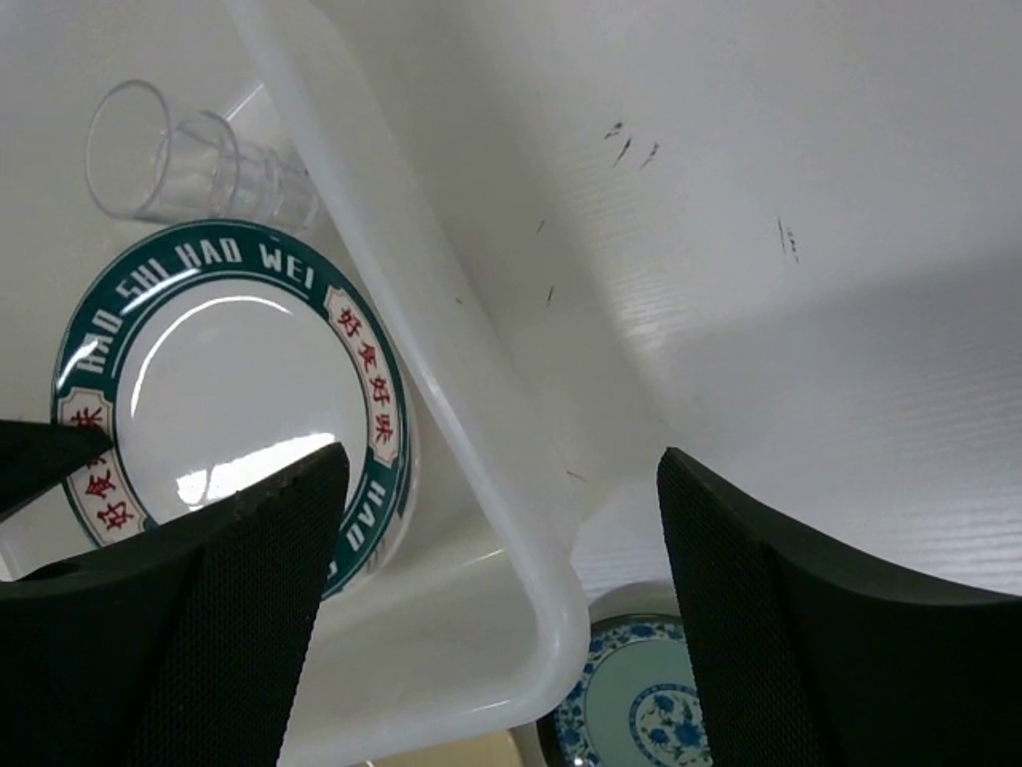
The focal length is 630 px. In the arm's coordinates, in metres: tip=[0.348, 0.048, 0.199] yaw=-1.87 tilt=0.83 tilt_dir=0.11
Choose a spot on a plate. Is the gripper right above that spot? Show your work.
Plate: at (221, 347)
Where the gripper would land: (662, 375)
Error right in the picture ≈ -0.210 m
Error up in the picture ≈ 0.014 m
Picture right, in the arm's axes = (cos(yaw), sin(yaw)) = (cos(-1.87), sin(-1.87)) = (-0.295, -0.956)
Picture up, in the arm's axes = (-sin(yaw), cos(yaw)) = (0.956, -0.295)
Move = error right × picture right + error up × picture up = -0.210 × (-0.295, -0.956) + 0.014 × (0.956, -0.295) = (0.075, 0.197) m
New position = tip + move = (0.348, 0.048) + (0.075, 0.197) = (0.423, 0.245) m
Distance to move = √(0.075² + 0.197²) = 0.211 m
Lined up (within 0.02 m)? 0.211 ≥ 0.02, so no
